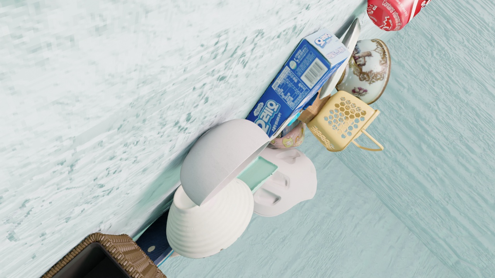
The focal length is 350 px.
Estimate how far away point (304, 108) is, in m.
0.72
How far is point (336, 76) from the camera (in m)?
0.64
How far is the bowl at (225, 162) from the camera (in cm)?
47.7
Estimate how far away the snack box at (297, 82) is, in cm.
55.0
